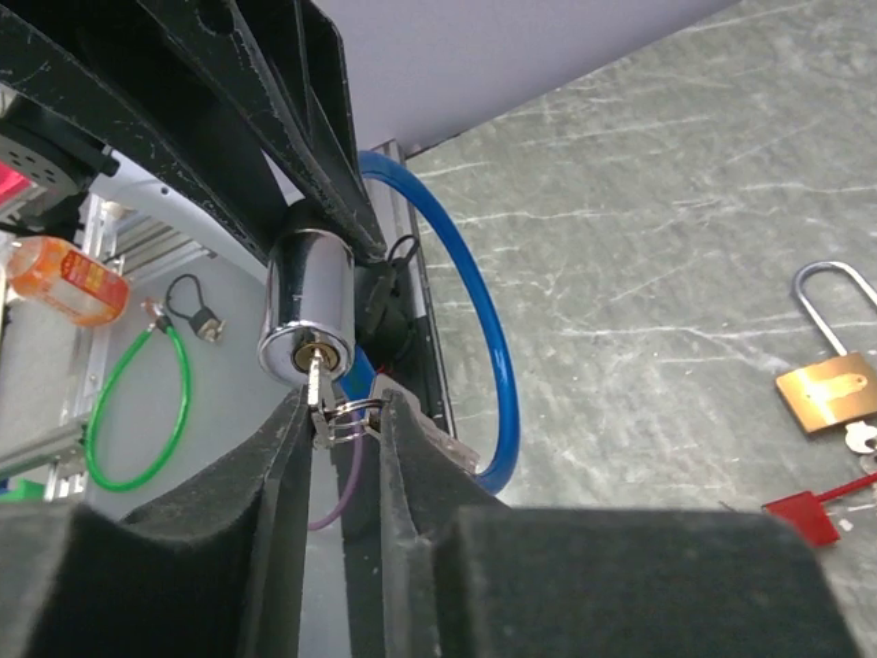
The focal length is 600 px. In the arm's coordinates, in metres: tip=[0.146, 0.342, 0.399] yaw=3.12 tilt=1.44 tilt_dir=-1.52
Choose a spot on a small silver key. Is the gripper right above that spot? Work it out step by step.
Small silver key: pixel (862, 435)
Where the gripper would land: (613, 595)
Error right in the picture: about 0.184 m
Error up in the picture: about 0.089 m
Picture right, in the arm's axes = (cos(yaw), sin(yaw)) = (cos(3.12), sin(3.12)) = (-1.000, 0.022)
Picture up, in the arm's axes = (-sin(yaw), cos(yaw)) = (-0.022, -1.000)
Move = error right * picture right + error up * picture up = 0.184 * (-1.000, 0.022) + 0.089 * (-0.022, -1.000) = (-0.186, -0.085) m
Target = tip + move = (0.146, 0.342) + (-0.186, -0.085) = (-0.040, 0.257) m
Distance to move = sqrt((-0.186)^2 + (-0.085)^2) = 0.205 m
Lined up (within 0.02 m)? 0.205 >= 0.02, so no
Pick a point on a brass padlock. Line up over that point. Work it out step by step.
Brass padlock: pixel (833, 391)
Where the gripper would land: (613, 595)
Error right in the picture: about 0.177 m
Error up in the picture: about 0.120 m
Picture right, in the arm's axes = (cos(yaw), sin(yaw)) = (cos(3.12), sin(3.12)) = (-1.000, 0.022)
Picture up, in the arm's axes = (-sin(yaw), cos(yaw)) = (-0.022, -1.000)
Move = error right * picture right + error up * picture up = 0.177 * (-1.000, 0.022) + 0.120 * (-0.022, -1.000) = (-0.180, -0.116) m
Target = tip + move = (0.146, 0.342) + (-0.180, -0.116) = (-0.034, 0.226) m
Distance to move = sqrt((-0.180)^2 + (-0.116)^2) = 0.214 m
Already lined up (within 0.02 m)? 0.214 >= 0.02, so no
